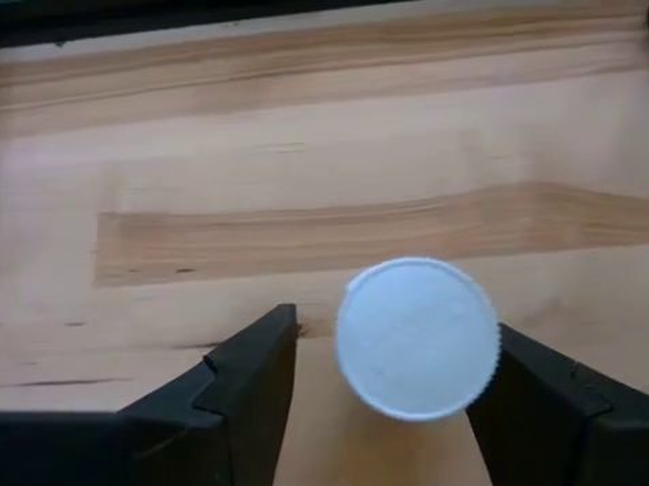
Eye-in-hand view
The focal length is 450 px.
<question>How far is the fingertip position from the white cap @ (418, 340)? Roughly is fine.</question>
<answer>4cm</answer>
